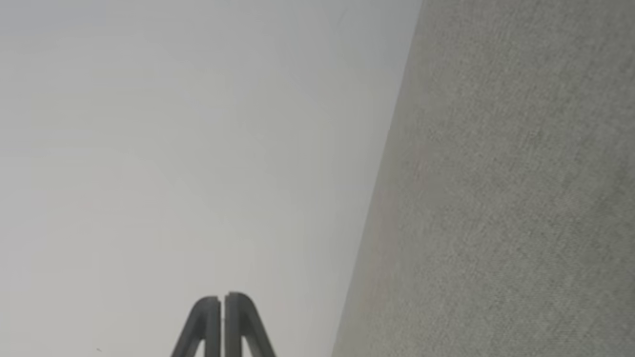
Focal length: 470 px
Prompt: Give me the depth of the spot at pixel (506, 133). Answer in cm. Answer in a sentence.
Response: From the lens, the spot at pixel (506, 133) is about 25.5 cm away.

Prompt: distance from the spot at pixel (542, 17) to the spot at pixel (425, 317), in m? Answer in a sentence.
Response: Going straight from the spot at pixel (542, 17) to the spot at pixel (425, 317) covers 0.182 m.

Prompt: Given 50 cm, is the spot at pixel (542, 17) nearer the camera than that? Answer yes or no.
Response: Yes

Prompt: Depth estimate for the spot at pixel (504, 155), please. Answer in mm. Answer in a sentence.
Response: Along the camera's viewing axis, the spot at pixel (504, 155) is 254 mm out.

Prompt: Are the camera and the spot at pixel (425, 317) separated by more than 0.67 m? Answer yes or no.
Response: No

